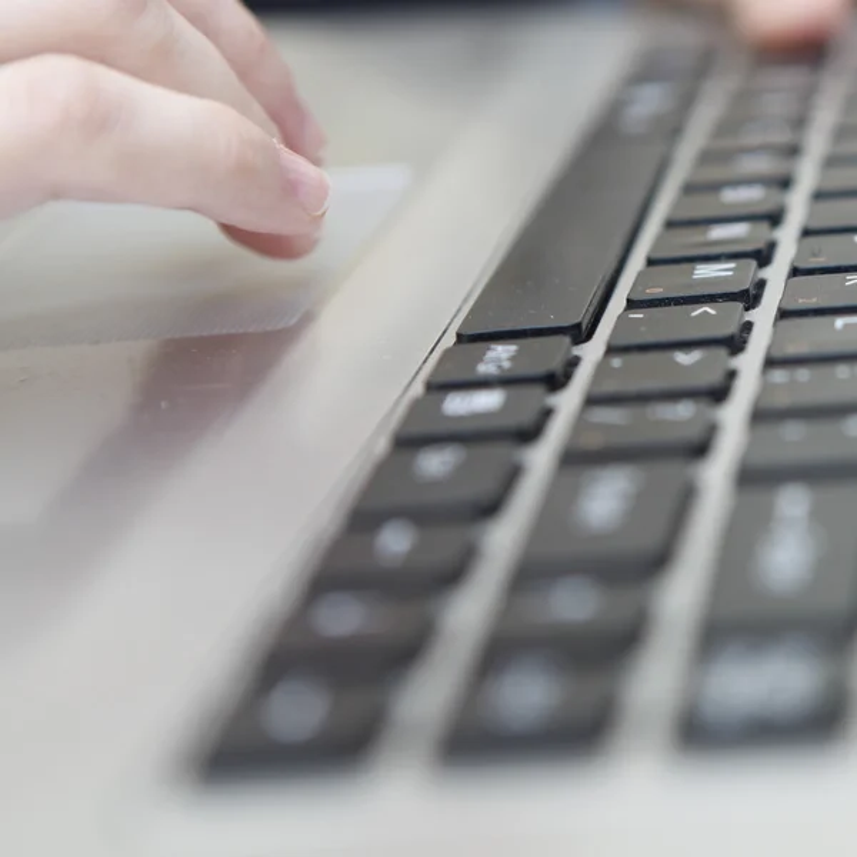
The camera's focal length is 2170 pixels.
What is the distance between the camera and the black key at [570, 246]?
12.5 inches.

What distance separates the key with arrow symbol at [680, 327] from the camera?
10.8 inches.

Calculate the distance from the point at [24, 607] to the black key at [570, 246].
4.4 inches.

Does the point at [570, 220] lie beyond 20 inches of the camera?
No.

Estimate how far from the lens the point at [533, 682] is.
8.3 inches.

Please report the distance between the lens and the point at [24, 607].
9.5 inches.

What's the range from the camera to the point at [96, 384]?
11.8 inches.

